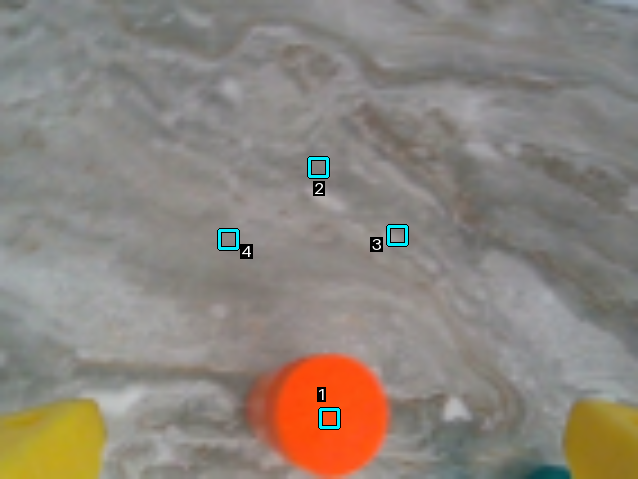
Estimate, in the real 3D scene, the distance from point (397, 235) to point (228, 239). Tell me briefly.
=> I'd say 0.127 m.
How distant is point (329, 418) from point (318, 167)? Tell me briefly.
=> They're about 0.210 m apart.
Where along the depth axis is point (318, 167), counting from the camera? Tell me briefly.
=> The depth is 0.358 m.
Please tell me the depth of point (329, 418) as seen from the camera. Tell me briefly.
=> Maybe 0.194 m.
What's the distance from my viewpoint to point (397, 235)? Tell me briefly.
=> Close to 0.356 m.
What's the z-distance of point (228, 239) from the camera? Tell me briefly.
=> Somewhere near 0.322 m.
